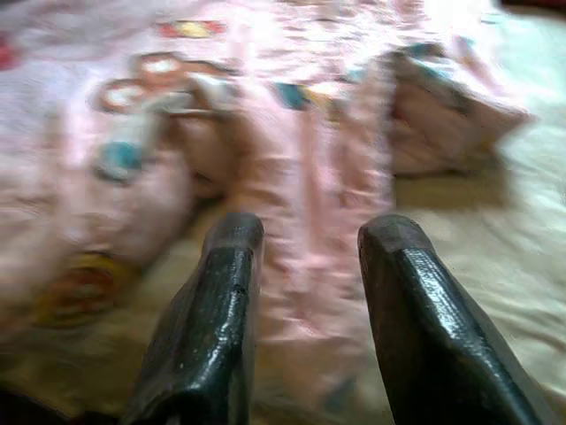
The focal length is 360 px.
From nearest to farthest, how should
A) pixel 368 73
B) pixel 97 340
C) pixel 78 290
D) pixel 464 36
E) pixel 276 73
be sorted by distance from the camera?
pixel 78 290
pixel 97 340
pixel 368 73
pixel 276 73
pixel 464 36

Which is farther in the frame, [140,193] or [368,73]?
[368,73]

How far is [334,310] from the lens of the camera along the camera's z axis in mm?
300

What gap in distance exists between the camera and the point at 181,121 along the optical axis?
1.151 ft

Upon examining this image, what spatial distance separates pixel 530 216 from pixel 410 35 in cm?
44.7

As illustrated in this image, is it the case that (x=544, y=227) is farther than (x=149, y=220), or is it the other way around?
(x=544, y=227)

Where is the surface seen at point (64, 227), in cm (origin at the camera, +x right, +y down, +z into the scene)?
(-18.9, 1.5, 30.0)

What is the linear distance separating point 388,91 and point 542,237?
0.242m

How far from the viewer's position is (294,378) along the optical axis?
293mm

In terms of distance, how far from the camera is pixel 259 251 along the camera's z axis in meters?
0.089

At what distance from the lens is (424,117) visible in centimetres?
43.0

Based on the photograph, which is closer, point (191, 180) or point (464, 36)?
point (191, 180)

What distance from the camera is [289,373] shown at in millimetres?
294

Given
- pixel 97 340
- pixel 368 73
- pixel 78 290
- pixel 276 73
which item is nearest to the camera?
pixel 78 290

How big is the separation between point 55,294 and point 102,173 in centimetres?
11.0

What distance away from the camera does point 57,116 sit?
1.486 ft

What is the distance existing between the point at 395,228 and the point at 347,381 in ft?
0.838

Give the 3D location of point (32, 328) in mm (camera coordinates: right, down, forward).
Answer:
(-214, 99, 296)

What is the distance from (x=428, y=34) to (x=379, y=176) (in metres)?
0.492

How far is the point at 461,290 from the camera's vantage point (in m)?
0.065

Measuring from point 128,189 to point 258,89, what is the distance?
0.177 metres

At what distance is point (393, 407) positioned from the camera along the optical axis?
75 millimetres

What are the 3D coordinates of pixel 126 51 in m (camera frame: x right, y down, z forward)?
(-0.264, -0.260, 0.581)
